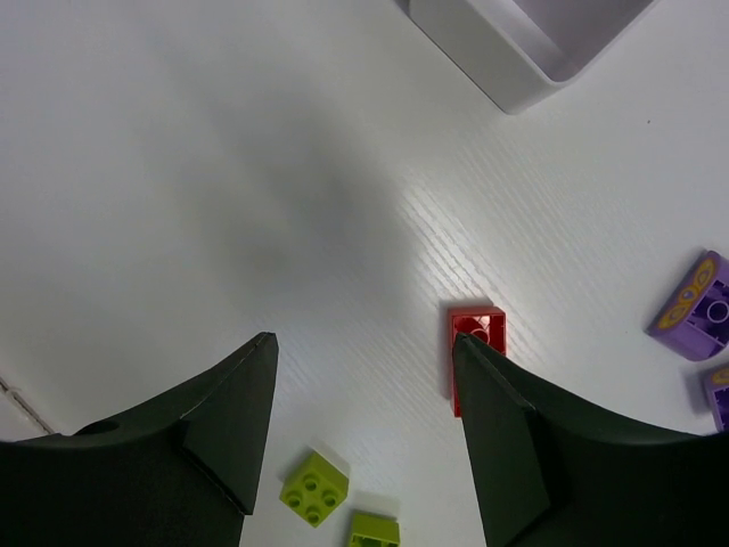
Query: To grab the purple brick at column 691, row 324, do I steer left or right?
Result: Right!
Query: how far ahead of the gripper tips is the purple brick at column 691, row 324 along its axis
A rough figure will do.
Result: I'd say 7 cm.
